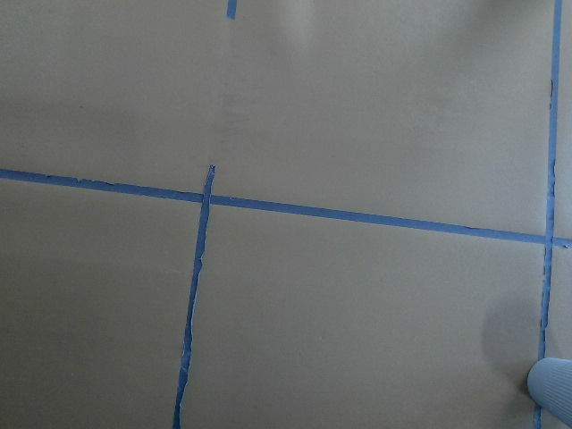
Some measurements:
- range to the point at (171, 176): 44.8 centimeters.
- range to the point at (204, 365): 43.6 centimeters.
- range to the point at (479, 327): 47.1 centimeters.
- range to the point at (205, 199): 45.0 centimeters.
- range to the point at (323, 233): 46.1 centimeters.
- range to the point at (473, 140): 48.9 centimeters.
